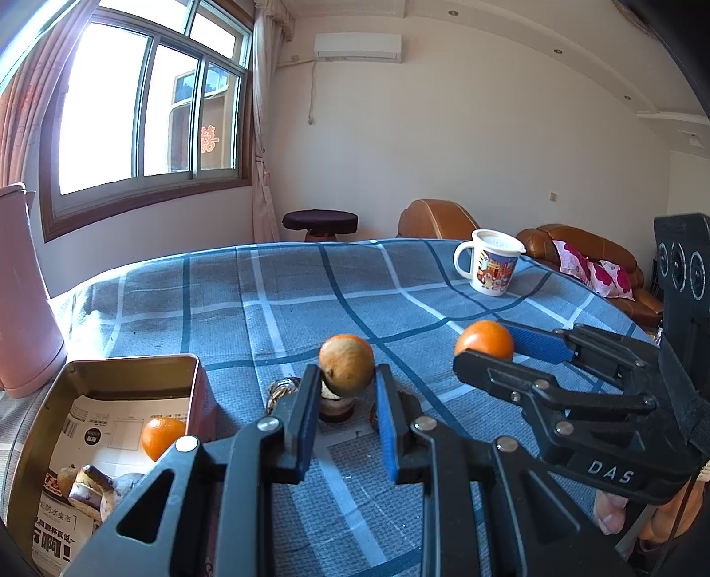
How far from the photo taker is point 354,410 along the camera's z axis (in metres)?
0.207

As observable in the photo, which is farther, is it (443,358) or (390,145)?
(390,145)

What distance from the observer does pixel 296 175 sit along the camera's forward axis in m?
2.323

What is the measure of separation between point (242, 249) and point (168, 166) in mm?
1449

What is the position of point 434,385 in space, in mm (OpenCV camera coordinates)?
(80, 75, 235)

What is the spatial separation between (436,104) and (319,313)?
8.315 ft

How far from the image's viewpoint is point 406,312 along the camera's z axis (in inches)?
14.20

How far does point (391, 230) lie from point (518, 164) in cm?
149.4

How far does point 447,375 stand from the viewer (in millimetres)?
249

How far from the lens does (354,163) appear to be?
223.9 cm

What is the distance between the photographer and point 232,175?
6.198 feet

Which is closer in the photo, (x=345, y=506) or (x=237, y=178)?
(x=345, y=506)

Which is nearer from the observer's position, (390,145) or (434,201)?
(434,201)

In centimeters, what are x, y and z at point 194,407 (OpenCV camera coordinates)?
(-9.5, 6.4, 14.0)

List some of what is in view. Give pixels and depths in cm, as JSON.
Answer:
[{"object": "brown round fruit", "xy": [346, 365], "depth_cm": 11.3}, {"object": "blue checked tablecloth", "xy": [311, 293], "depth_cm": 36.9}, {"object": "open tin box", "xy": [133, 369], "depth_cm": 16.8}, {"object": "dark stool", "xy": [321, 222], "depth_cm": 195.9}]

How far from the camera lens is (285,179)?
92.06 inches

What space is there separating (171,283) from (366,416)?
0.303 metres

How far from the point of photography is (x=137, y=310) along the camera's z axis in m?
0.275
